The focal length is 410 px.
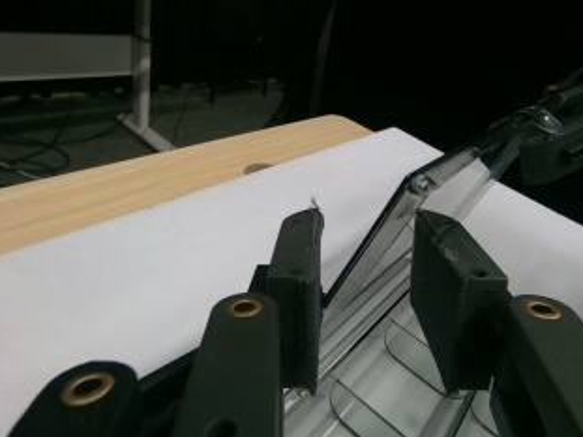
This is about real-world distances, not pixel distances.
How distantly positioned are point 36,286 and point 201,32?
7.094 ft

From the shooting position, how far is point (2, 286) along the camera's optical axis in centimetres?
24.0

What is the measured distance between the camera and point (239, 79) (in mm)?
2435

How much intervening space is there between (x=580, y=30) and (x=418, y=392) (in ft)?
3.387

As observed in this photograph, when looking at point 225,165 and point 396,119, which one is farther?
point 396,119

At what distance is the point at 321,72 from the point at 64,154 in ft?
3.185

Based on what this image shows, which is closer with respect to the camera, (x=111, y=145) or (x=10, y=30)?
(x=10, y=30)

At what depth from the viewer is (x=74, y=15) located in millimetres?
1530

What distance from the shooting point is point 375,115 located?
131.5cm

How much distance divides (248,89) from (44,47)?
1210mm

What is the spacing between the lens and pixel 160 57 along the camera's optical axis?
207.9 centimetres

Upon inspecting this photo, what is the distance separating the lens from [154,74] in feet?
6.940

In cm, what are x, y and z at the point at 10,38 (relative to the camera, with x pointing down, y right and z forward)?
(-57.9, -89.8, 139.5)

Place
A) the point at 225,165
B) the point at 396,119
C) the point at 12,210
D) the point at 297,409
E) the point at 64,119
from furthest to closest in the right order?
the point at 64,119 > the point at 396,119 > the point at 225,165 > the point at 12,210 > the point at 297,409

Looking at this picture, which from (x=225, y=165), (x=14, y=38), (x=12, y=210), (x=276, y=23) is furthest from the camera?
(x=276, y=23)

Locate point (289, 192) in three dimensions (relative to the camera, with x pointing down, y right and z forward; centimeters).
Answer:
(-2.5, -0.1, 38.4)

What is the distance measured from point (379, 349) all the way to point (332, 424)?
0.060 meters

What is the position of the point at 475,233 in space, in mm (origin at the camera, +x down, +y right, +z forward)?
(15, 186, 397)

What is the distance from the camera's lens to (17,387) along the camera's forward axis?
0.198m

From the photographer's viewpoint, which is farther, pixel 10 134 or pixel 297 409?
pixel 10 134

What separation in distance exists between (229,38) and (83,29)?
84.8 cm

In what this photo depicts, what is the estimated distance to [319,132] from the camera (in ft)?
1.868

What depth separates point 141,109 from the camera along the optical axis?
5.639ft
